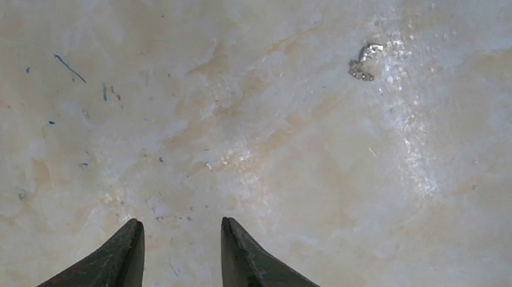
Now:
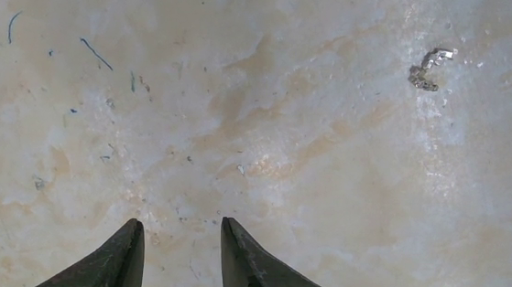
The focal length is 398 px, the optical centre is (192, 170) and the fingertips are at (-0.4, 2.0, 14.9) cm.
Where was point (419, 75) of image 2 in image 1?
[357, 68]
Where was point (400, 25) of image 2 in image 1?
[335, 25]
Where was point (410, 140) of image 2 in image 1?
[357, 126]
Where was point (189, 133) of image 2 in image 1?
[159, 136]
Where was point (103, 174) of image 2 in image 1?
[82, 180]
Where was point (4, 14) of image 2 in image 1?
out of view
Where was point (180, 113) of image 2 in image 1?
[150, 118]
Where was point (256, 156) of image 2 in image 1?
[221, 152]
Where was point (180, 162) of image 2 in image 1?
[153, 163]
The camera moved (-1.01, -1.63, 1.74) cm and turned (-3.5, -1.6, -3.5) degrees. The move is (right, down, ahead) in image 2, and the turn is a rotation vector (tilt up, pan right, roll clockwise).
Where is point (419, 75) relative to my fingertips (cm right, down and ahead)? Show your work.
Same point in image 1: (357, 68)
Lens distortion: small
Without the rotation = (357, 68) rotated by (3.5, 1.6, 3.5) degrees = (380, 51)
Parallax in x = 380 − 419 = -39 px
Pixels from centre = 380 − 192 = 188 px
Depth = (focal length × move right − pixels from centre × move ahead) ÷ parallax = (398 × (-1.01) − 188 × 1.74) ÷ (-39) = (-401.98 − 327.12) ÷ (-39) = -729.1 ÷ (-39) = 18.7 cm
Right of the camera = (x − centre x) × depth ÷ focal length = (419 − 192) × 18.7 ÷ 398 = 10.7 cm
Down from the camera = (y − centre y) × depth ÷ focal length = (75 − 170) × 18.7 ÷ 398 = -4.5 cm
From the fingertips = (right, down, depth) − fingertips = (10.7, -4.5, 18.7) − (-0.4, 2.0, 14.9) = (11.1, -6.5, 3.8) cm
Would closing now pinch that exact spot? no
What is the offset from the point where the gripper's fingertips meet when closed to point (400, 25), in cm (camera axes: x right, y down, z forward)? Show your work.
Same point in image 1: (335, 25)
Lens distortion: small
Without the rotation = (335, 25) rotated by (3.5, 1.6, 3.5) degrees = (361, 5)
Parallax in x = 361 − 400 = -39 px
Pixels from centre = 361 − 192 = 169 px
Depth = (focal length × move right − pixels from centre × move ahead) ÷ parallax = (398 × (-1.01) − 169 × 1.74) ÷ (-39) = (-401.98 − 294.06) ÷ (-39) = -696.04 ÷ (-39) = 17.8 cm
Right of the camera ≈ 9.4 cm
Down from the camera ≈ -6.6 cm
From the fingertips = (right, down, depth) − fingertips = (9.4, -6.6, 17.8) − (-0.4, 2.0, 14.9) = (9.8, -8.6, 2.9) cm
Would closing now pinch that exact spot? no
